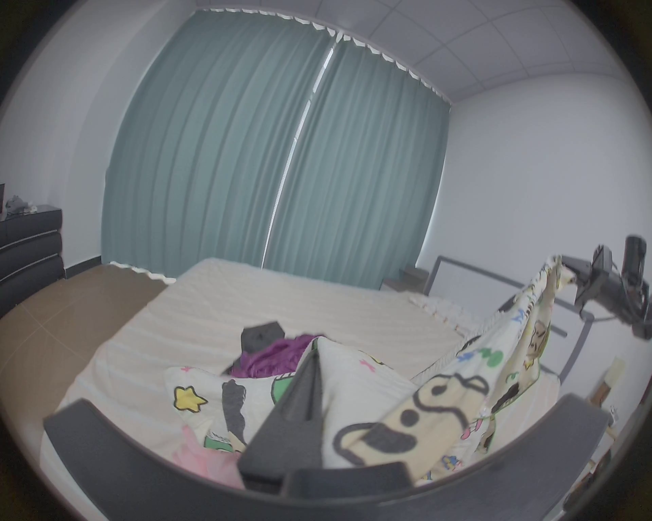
Operator: Tell me the distance from the camera to point column 178, row 184. Round it.
Robot: roughly 108 centimeters
Operator: How far away from the viewer does point column 438, row 194 sit? Round it.
Robot: roughly 175 centimeters
Operator: Find the distance between point column 427, row 335 and the camera. Round it.
Robot: roughly 82 centimeters
Operator: depth check: point column 304, row 307 beyond point column 369, row 173?
Robot: no
Operator: What distance is point column 465, row 329 from the camera at? Round it.
Robot: roughly 88 centimeters
Operator: please estimate depth for point column 353, row 297
Round it.
Robot: roughly 112 centimeters
Operator: Please give distance of point column 369, row 173 from point column 353, row 297. Round it.
Robot: roughly 111 centimeters
Operator: Could you work out the distance between point column 438, row 194 and point column 427, row 335? Round it.
Robot: roughly 168 centimeters
